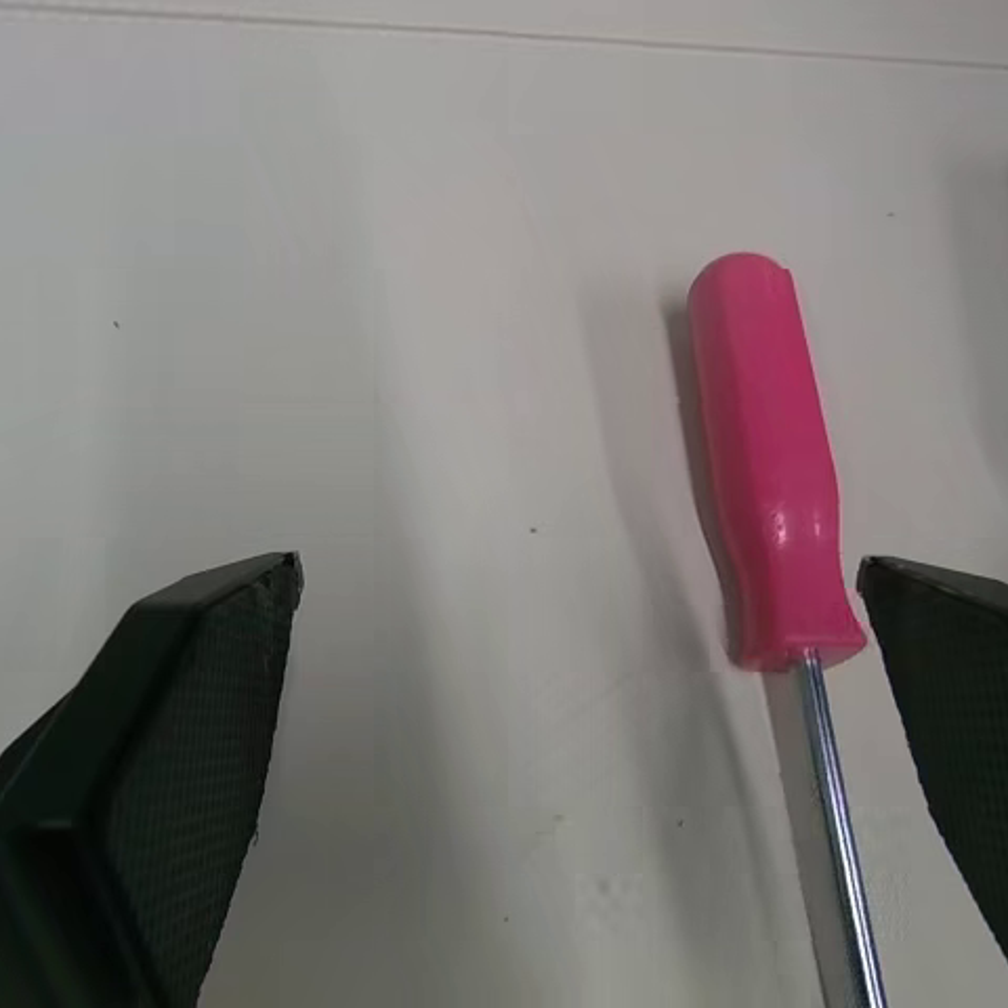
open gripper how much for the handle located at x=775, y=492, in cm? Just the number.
2.1
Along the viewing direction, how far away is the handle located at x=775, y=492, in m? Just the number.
0.151
